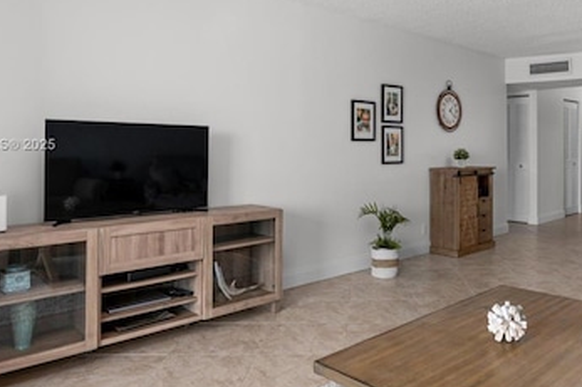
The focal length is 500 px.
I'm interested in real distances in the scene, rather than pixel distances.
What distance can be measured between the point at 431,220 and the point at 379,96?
156 centimetres

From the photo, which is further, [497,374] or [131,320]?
[131,320]

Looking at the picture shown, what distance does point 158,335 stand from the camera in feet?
11.4

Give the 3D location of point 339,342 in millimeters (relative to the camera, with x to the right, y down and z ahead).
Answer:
(315, 899, 3141)

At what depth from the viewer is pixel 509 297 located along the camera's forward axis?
2335mm

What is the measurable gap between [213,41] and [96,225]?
1617mm

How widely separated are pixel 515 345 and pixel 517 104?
263 inches

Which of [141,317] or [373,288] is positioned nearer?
[141,317]

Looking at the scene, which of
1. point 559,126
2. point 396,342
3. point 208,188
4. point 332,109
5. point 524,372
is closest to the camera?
point 524,372

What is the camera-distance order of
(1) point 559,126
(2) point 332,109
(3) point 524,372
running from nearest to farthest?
(3) point 524,372
(2) point 332,109
(1) point 559,126

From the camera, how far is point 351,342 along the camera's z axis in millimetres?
3117

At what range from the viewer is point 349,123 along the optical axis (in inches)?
186

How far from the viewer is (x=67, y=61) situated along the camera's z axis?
329cm

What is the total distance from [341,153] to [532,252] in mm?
2562

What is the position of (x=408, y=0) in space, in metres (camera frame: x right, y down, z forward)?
(0.99, -1.64, 4.02)

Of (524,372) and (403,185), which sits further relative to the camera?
(403,185)

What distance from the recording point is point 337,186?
185 inches

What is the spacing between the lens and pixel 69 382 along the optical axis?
2871mm

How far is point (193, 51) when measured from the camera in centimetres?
375

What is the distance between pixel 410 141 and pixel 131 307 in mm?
3265

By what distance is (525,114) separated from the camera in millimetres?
7387

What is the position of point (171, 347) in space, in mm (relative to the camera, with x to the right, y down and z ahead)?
(-675, 902, 3254)

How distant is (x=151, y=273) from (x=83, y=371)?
1.96ft
